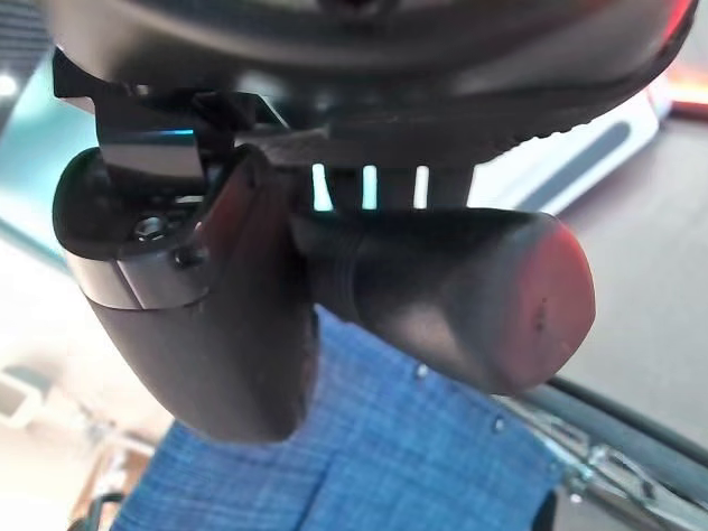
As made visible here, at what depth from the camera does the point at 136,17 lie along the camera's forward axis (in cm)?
4.3

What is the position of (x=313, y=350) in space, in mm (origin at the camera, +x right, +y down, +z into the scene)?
(-11, 23, 92)

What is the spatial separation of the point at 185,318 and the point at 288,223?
1.19 inches

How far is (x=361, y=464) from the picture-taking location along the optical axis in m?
0.196

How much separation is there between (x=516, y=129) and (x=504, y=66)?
1.6cm

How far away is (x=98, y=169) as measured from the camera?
0.063m

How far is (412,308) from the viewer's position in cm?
6.8

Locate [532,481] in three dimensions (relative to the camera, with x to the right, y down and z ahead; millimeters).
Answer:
(154, 186, 286)

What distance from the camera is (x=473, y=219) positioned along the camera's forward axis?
68 millimetres

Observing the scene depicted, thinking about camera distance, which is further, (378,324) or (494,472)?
(494,472)

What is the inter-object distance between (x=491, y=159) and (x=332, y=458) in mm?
175

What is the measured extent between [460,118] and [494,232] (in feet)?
0.069

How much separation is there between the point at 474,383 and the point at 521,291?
0.021 m

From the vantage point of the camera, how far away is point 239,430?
0.257 feet

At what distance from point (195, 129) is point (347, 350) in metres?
0.165

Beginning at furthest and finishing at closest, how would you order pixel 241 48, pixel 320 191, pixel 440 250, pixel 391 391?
pixel 391 391, pixel 320 191, pixel 440 250, pixel 241 48

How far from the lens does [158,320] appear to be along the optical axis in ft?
0.196

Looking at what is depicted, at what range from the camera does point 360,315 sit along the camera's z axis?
7.9cm

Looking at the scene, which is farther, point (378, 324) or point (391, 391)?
point (391, 391)

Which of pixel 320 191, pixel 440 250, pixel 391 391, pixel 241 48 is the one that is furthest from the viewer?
pixel 391 391

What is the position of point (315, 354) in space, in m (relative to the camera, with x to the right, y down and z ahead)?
(-0.011, 0.025, 0.093)

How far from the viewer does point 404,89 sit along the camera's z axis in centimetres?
5.3
